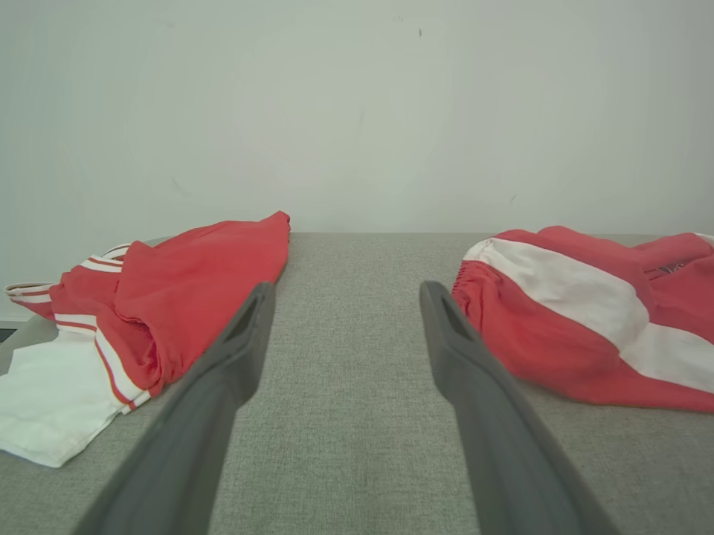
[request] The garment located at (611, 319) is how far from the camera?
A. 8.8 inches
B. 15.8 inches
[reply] A.
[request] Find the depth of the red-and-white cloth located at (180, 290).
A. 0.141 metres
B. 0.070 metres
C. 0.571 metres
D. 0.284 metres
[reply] D.
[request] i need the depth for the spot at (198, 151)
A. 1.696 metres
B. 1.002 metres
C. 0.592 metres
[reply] C.
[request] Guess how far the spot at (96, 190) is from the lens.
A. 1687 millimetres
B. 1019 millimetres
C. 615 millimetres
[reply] C.
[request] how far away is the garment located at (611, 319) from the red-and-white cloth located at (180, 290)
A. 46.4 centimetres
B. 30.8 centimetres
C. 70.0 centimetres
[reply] B.
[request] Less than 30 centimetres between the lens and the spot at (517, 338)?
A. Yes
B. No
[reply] A.
